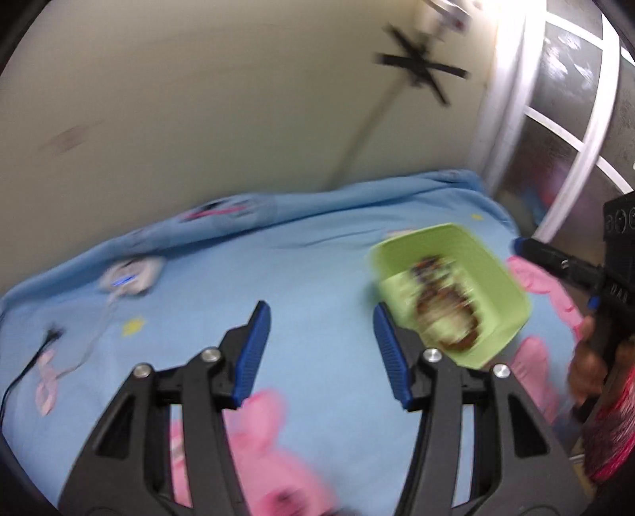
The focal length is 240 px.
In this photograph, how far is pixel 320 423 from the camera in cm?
17.4

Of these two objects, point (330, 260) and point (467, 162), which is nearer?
point (330, 260)

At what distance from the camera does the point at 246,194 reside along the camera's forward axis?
12.13 inches

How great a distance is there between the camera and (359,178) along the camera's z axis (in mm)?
398

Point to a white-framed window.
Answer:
(563, 118)

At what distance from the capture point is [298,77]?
0.787ft

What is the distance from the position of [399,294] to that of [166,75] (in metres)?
0.360

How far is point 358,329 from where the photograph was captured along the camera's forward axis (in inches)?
9.51

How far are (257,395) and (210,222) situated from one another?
0.693 feet

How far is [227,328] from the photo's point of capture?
0.231 m

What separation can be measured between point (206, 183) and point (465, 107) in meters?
0.501

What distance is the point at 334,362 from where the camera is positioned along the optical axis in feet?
0.707

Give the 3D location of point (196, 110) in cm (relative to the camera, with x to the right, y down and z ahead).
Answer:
(-14.0, -15.9, 21.6)

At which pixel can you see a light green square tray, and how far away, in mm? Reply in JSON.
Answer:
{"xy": [499, 274], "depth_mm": 255}

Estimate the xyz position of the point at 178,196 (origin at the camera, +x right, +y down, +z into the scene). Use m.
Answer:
(-0.186, -0.073, 0.278)

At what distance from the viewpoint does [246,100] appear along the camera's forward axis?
236mm

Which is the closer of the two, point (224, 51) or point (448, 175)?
point (224, 51)

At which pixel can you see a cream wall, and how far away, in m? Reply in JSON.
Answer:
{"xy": [237, 99], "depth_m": 0.230}

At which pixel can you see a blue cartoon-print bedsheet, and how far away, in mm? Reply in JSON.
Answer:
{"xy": [310, 270], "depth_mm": 291}

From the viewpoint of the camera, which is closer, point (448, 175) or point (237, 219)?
point (237, 219)

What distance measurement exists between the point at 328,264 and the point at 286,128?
18.2 cm
